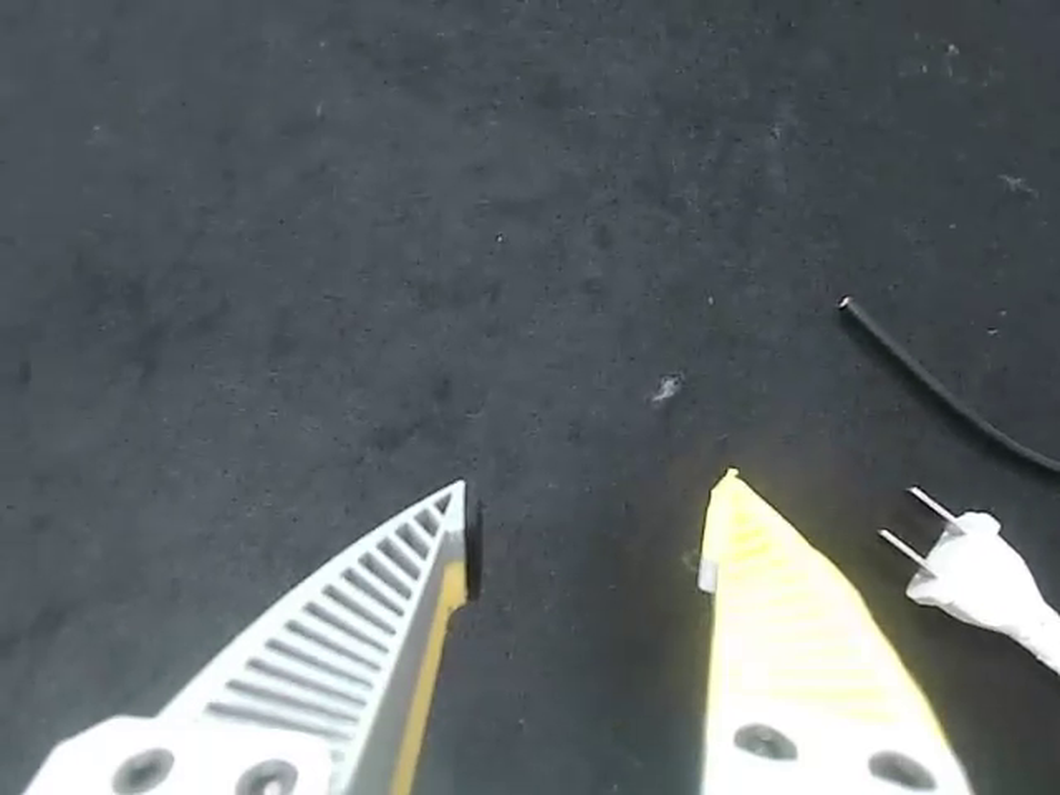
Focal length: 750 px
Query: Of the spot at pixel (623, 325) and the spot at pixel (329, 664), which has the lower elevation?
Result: The spot at pixel (623, 325).
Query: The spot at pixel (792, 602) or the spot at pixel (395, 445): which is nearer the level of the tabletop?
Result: The spot at pixel (395, 445).
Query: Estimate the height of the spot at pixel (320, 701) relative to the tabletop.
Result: Approx. 9.5 cm.
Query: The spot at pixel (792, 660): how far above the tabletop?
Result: Approx. 8.9 cm.
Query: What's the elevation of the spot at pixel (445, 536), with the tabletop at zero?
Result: Approx. 6.6 cm.
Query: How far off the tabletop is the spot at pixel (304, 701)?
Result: Approx. 9.5 cm.
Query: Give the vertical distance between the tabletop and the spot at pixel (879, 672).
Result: Approx. 9.2 cm.
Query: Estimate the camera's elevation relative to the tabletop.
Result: Approx. 18.2 cm.
